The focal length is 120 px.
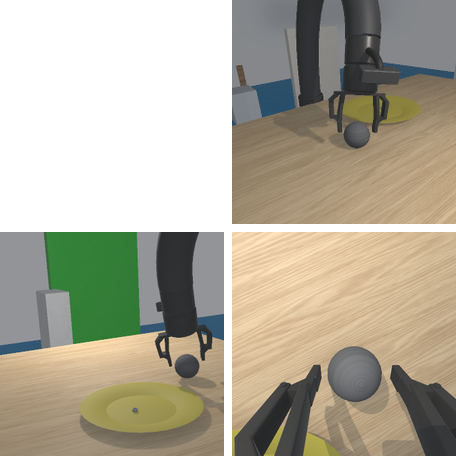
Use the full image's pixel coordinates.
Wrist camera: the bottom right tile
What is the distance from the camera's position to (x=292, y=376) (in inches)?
6.02

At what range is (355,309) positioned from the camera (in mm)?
152

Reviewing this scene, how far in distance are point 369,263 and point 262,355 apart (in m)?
0.167

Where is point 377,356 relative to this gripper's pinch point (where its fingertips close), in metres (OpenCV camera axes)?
(0.033, -0.010, 0.041)

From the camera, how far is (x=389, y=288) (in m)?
0.154

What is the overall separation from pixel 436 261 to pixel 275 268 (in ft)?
0.637

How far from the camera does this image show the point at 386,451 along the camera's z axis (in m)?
0.189

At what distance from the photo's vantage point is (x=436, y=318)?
0.554 ft

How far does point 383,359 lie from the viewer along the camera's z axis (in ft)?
0.547

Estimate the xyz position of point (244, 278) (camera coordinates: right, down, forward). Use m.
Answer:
(-0.105, -0.070, 0.131)

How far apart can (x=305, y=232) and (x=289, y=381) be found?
16.9cm

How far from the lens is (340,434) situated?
173 mm

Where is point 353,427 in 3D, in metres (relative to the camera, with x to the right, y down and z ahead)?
(0.014, 0.117, 0.175)

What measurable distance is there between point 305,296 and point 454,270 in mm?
195

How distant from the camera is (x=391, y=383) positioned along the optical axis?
17.4cm

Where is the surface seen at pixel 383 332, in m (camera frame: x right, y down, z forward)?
(0.051, -0.015, 0.161)

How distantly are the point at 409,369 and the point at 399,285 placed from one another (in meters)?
0.112

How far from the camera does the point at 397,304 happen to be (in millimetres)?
159

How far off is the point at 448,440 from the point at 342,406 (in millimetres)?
129
